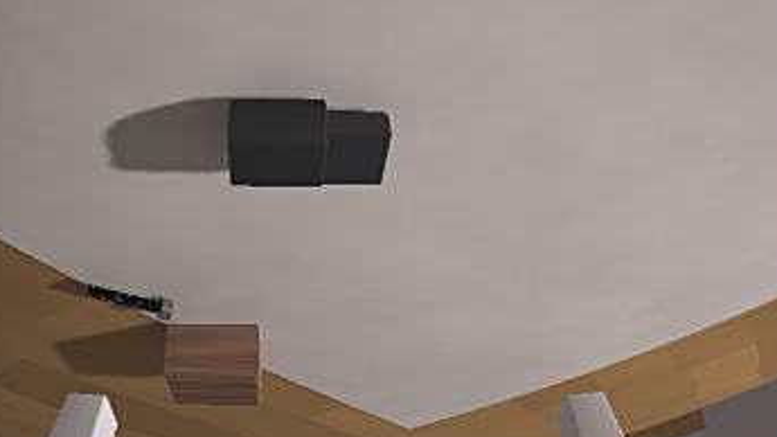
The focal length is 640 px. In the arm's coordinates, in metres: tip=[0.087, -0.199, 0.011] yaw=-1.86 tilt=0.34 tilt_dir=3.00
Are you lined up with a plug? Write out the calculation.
Plug: pixel (305, 145)
Spot straight below the gripper: (322, 180)
Gap right in the image ≈ -0.005 m
Gap up in the image ≈ 0.015 m
Image right, in the arm's axes = (cos(yaw), sin(yaw)) = (cos(-1.86), sin(-1.86)) = (-0.285, -0.958)
Image up, in the arm's axes = (-sin(yaw), cos(yaw)) = (0.958, -0.285)
Move = gap right × image right + gap up × image up = -0.005 × (-0.285, -0.958) + 0.015 × (0.958, -0.285) = (0.016, 0.001) m
Target = tip + move = (0.087, -0.199) + (0.016, 0.001) = (0.103, -0.198) m
Distance to move = √(0.016² + 0.001²) = 0.016 m
Lined up (within 0.02 m)? 0.016 < 0.02, so yes
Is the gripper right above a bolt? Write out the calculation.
Bolt: pixel (131, 300)
Spot straight below the gripper: (322, 180)
Gap right in the image ≈ -0.081 m
Gap up in the image ≈ -0.087 m
Image right, in the arm's axes = (cos(yaw), sin(yaw)) = (cos(-1.86), sin(-1.86)) = (-0.285, -0.958)
Image up, in the arm's axes = (-sin(yaw), cos(yaw)) = (0.958, -0.285)
Move = gap right × image right + gap up × image up = -0.081 × (-0.285, -0.958) + (-0.087) × (0.958, -0.285) = (-0.060, 0.102) m
Target = tip + move = (0.087, -0.199) + (-0.060, 0.102) = (0.027, -0.097) m
Distance to move = √((-0.060)² + 0.102²) = 0.118 m
Lined up (within 0.02 m)? 0.118 ≥ 0.02, so no
